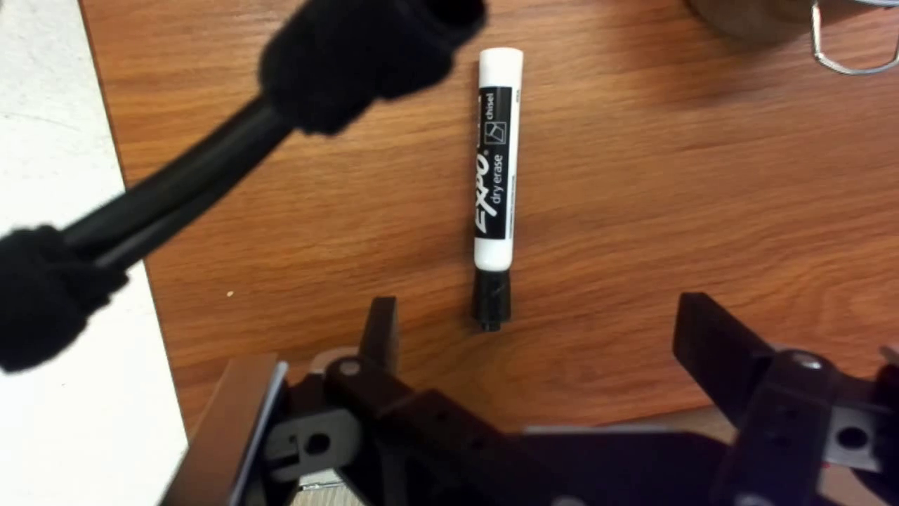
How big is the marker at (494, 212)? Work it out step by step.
True size ≈ 12.1 cm
Edge pixels: (490, 330), (501, 48)
Size in the image = sqrt((501 - 490)^2 + (330 - 48)^2) = 282 px
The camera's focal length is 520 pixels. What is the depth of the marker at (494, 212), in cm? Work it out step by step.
Distance from the camera = focal length * true size / size in the image = 520 * 12.1 / 282 = 22.3 cm
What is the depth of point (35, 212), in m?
0.231
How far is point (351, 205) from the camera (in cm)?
23.1
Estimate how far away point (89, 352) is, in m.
0.239
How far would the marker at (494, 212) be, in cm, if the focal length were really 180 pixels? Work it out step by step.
Distance from the camera = focal length * true size / size in the image = 180 * 12.1 / 282 = 7.7 cm
